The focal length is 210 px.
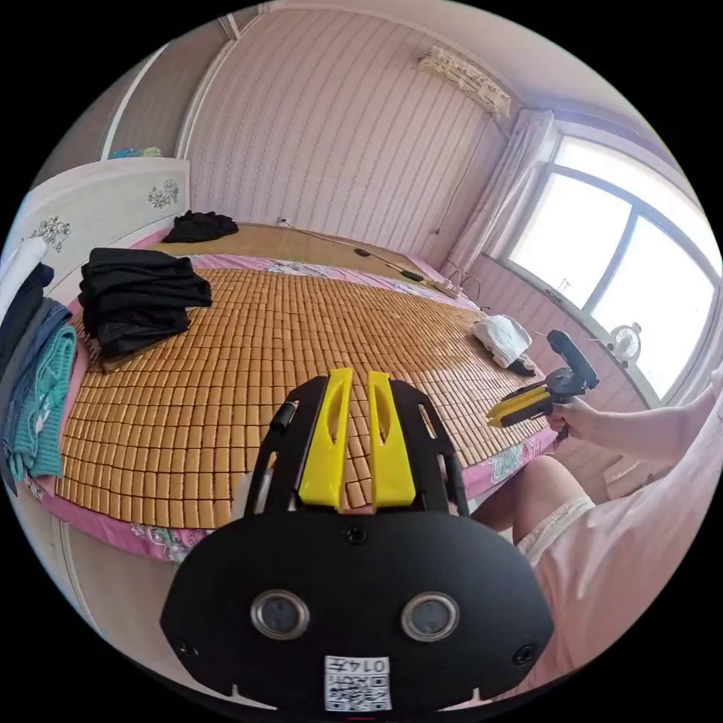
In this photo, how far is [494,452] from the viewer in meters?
0.446

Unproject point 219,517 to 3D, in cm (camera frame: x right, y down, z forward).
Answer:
(-19.9, 20.3, 20.6)

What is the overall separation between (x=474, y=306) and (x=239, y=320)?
146.9 cm

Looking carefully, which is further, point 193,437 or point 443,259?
point 443,259

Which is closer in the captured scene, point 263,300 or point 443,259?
point 263,300

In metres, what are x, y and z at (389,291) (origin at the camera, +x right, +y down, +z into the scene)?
(0.123, -0.377, 0.985)

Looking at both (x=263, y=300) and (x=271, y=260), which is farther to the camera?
(x=271, y=260)

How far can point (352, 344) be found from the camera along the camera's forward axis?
1.896 feet

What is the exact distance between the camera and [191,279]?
370mm

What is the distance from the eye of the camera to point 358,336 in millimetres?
618

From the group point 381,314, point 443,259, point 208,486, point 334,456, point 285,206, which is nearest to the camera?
point 334,456

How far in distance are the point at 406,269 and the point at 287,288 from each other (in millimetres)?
1068

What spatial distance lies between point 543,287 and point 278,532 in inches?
87.86

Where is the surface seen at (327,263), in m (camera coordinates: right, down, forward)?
(-0.198, -0.561, 1.037)

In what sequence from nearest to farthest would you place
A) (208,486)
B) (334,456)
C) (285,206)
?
(334,456) < (208,486) < (285,206)

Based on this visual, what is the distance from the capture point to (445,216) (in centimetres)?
175.1

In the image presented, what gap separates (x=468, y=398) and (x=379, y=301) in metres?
0.524

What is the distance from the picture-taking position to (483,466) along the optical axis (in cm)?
40.8

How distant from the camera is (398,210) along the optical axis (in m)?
1.632

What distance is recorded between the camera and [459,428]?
46.9cm

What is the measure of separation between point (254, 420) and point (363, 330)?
1.386ft

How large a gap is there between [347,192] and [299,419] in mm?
1995

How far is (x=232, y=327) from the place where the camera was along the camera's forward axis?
468 mm
